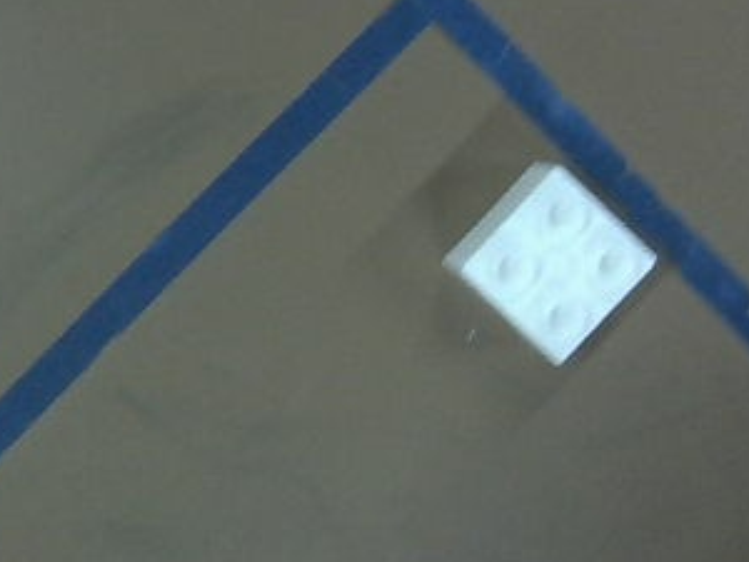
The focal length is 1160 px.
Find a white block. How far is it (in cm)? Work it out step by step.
Position in the image: (548, 258)
Endpoints: (495, 207), (607, 314)
Span in the image = sqrt((607 - 495)^2 + (314 - 207)^2) = 155 px
Physical span: about 3.4 cm
Depth = focal length * physical span / span in the image = 1160 * 3.4 / 155 = 25.4 cm
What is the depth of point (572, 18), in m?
0.278
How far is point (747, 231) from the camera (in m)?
0.281
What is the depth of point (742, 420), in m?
0.284
